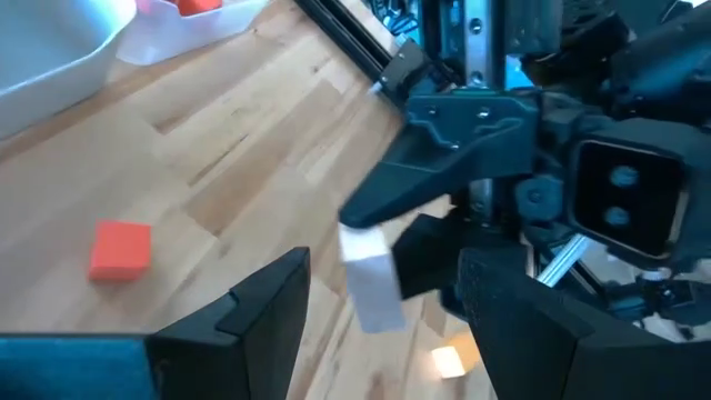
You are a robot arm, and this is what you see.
Input: Estimate how far from the lens the spot at pixel (18, 208) is. I need it in mm.
Output: about 227 mm
Input: Along the camera's viewing axis, how much farther is the spot at pixel (188, 165) than the spot at pixel (37, 151)? I need it in mm.
Output: about 68 mm
Input: between the spot at pixel (630, 208) and the spot at pixel (260, 252) which is further from camera
Output: the spot at pixel (260, 252)
